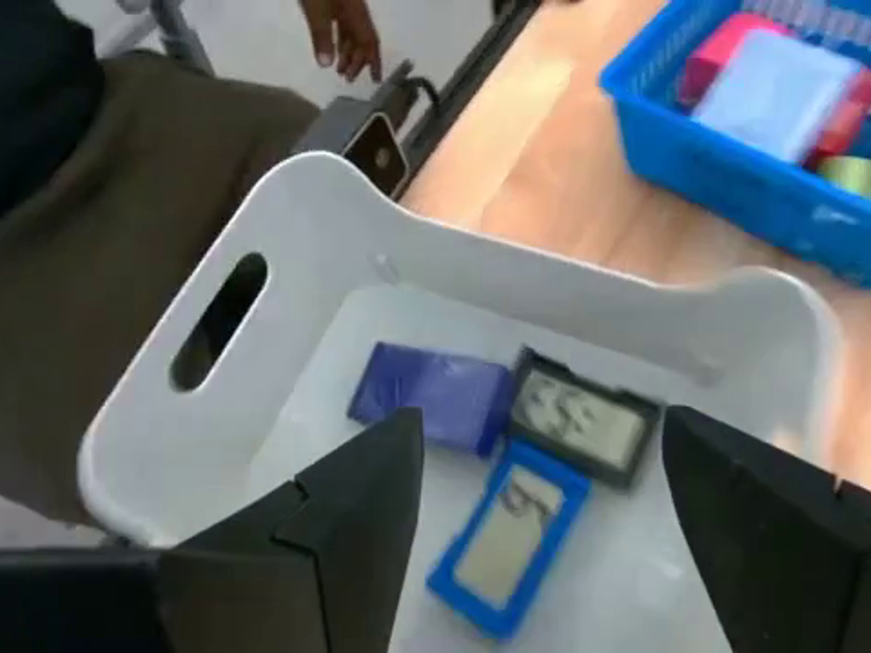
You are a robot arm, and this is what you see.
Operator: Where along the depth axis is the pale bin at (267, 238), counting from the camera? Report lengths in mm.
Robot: 215 mm
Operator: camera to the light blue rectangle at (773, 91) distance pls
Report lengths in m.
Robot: 0.23 m
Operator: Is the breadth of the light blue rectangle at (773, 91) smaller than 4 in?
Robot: yes
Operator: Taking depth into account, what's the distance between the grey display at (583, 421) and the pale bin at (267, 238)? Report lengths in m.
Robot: 0.14 m
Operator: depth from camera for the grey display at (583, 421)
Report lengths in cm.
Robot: 22 cm
